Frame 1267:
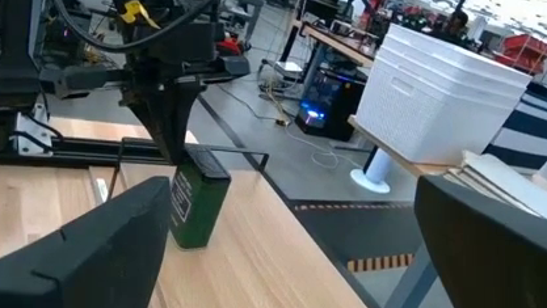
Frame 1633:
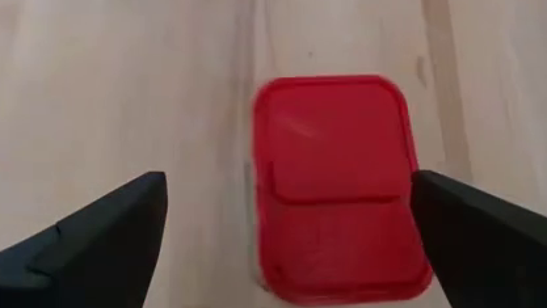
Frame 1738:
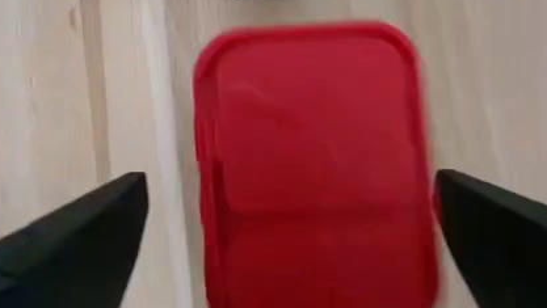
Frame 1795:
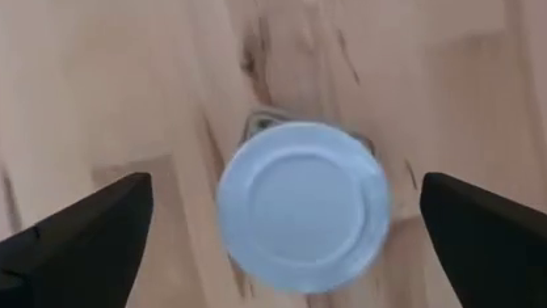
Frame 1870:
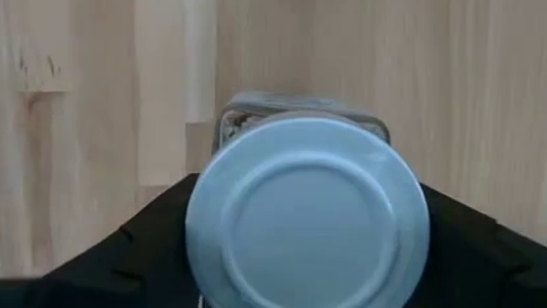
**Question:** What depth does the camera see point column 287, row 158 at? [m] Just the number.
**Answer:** 0.08

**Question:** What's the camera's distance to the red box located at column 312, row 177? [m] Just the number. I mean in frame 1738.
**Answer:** 0.08

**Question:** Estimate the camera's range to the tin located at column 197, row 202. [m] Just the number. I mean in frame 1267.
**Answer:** 0.39

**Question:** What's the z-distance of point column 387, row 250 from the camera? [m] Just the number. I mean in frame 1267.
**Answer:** 2.35

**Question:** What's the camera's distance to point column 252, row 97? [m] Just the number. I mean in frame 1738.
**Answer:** 0.08

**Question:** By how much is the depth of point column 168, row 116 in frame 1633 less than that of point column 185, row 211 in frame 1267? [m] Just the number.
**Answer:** 0.19

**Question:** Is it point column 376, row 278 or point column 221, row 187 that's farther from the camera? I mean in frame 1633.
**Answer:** point column 221, row 187

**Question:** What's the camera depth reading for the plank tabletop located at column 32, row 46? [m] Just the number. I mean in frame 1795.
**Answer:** 0.21

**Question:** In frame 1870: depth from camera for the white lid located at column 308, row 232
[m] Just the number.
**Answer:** 0.08

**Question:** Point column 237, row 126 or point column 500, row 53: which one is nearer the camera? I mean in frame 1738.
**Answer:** point column 237, row 126

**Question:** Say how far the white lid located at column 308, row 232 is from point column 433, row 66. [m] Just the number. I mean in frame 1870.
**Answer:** 0.15

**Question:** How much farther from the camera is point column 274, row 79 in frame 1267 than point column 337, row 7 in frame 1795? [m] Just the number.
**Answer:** 4.12

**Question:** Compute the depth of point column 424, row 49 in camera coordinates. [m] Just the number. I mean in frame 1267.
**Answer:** 1.15

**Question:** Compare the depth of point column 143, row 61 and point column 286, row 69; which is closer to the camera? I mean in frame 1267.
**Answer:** point column 143, row 61

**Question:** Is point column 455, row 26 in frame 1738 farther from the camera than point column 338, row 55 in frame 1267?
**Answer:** No.

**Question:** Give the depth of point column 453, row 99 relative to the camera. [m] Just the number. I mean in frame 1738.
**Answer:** 0.33

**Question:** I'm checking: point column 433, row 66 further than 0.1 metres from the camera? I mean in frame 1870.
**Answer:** Yes.

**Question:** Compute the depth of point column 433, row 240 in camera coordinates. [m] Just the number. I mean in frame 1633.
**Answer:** 0.10

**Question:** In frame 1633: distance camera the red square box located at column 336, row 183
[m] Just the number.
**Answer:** 0.12

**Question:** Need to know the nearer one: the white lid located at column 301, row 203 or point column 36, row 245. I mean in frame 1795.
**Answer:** point column 36, row 245

